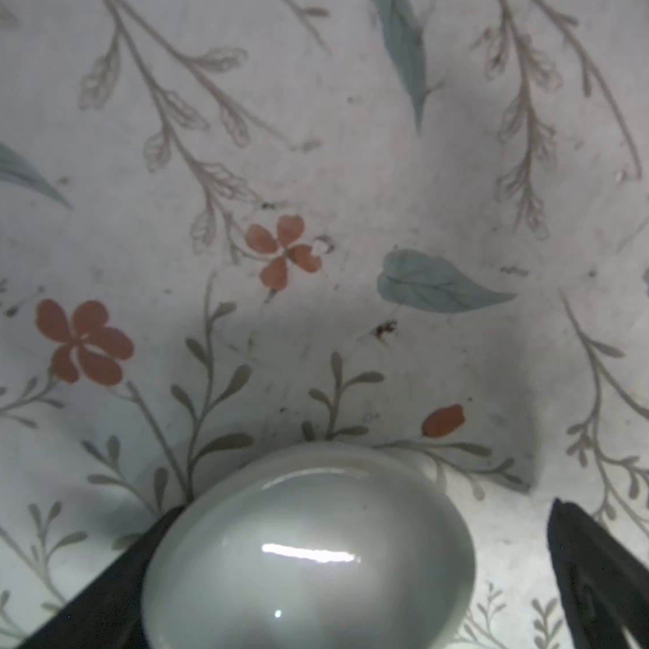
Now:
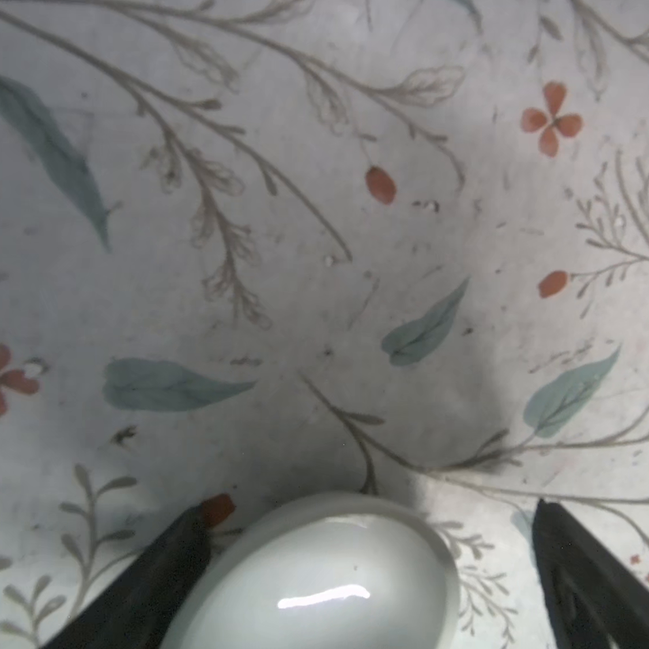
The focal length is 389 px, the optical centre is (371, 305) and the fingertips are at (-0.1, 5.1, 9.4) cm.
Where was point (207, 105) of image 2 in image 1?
out of view
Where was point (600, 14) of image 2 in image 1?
out of view
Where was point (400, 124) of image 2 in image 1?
out of view
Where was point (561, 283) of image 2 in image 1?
out of view
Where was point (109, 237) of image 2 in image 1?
[423, 118]
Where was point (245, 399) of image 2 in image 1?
[503, 310]
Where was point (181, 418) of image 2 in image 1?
[440, 320]
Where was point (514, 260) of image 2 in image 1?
out of view
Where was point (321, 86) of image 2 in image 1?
out of view
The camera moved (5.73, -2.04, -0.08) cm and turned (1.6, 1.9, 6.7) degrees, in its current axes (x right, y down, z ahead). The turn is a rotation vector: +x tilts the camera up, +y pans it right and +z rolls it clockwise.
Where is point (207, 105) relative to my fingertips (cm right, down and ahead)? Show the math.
In image 1: out of view, so can't triangulate
Depth by eye: about 7.7 cm
Right of the camera: about -3.3 cm
Down from the camera: about -3.7 cm
From the fingertips = (right, down, depth) - fingertips = (-3.3, -3.7, 7.7) - (-0.1, 5.1, 9.4) = (-3.2, -8.8, -1.7) cm
Is that point where the fingertips would close? no
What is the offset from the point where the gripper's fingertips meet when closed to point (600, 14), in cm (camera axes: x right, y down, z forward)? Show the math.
In image 1: out of view, so can't triangulate
Depth by eye: about 8.5 cm
Right of the camera: about 5.0 cm
Down from the camera: about -6.0 cm
From the fingertips = (right, down, depth) - fingertips = (5.0, -6.0, 8.5) - (-0.1, 5.1, 9.4) = (5.1, -11.1, -0.9) cm
Is that point where the fingertips would close? no
